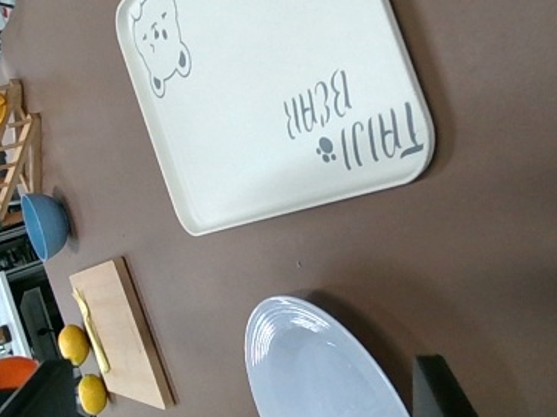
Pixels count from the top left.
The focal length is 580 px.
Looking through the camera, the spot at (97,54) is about seventy-four centimetres away.
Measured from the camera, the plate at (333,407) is fifty-one centimetres away.
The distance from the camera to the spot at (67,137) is ninety-five centimetres.
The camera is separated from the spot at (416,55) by thirty-three centimetres.
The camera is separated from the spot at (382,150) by thirty-eight centimetres.
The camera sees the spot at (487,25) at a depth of twenty-nine centimetres.
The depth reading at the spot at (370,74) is thirty-six centimetres.
